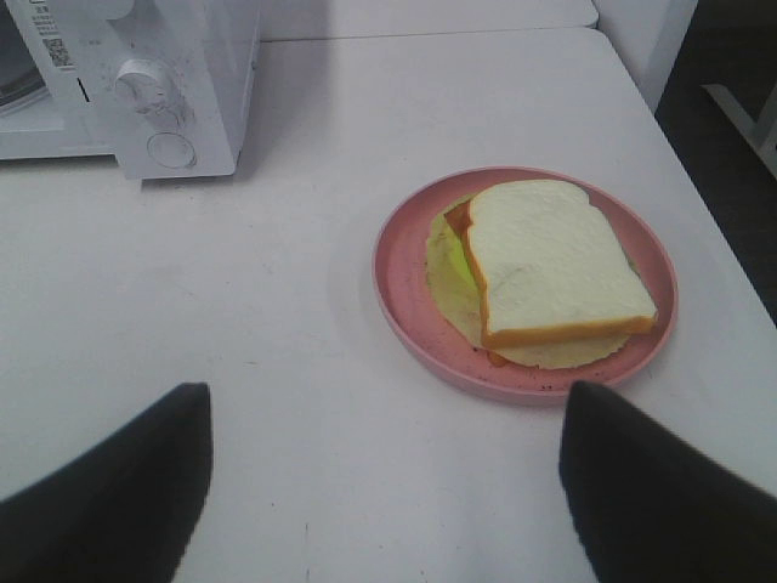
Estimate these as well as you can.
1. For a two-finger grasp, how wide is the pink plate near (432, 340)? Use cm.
About 20.7 cm
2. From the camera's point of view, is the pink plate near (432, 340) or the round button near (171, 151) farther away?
The round button
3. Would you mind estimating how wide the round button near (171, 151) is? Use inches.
About 1.4 in
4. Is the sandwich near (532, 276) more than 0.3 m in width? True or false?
False
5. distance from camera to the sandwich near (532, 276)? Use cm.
About 40.1 cm
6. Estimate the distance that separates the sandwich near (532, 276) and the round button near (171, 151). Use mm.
About 303 mm
